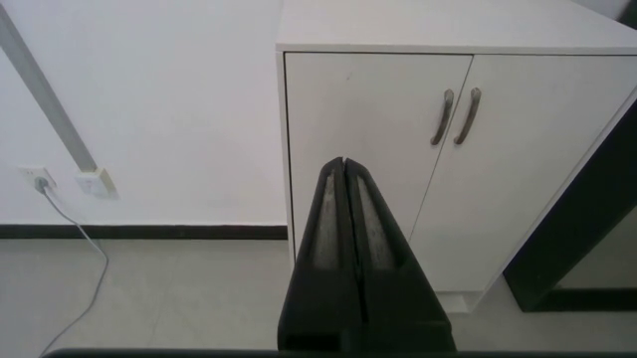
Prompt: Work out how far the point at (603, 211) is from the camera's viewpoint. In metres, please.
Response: 0.743

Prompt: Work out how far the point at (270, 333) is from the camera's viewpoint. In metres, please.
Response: 0.979

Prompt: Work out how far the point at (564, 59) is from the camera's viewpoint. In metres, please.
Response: 0.461

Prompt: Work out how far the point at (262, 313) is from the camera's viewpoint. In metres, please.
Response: 1.027

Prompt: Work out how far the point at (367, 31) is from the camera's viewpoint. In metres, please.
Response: 0.467

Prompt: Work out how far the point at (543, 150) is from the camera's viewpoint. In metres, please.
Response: 0.578

